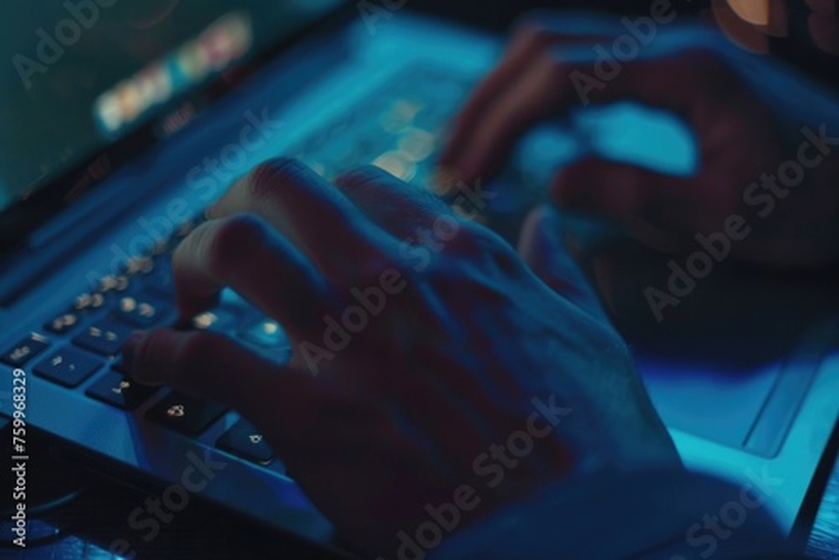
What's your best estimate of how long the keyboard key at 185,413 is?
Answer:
17mm
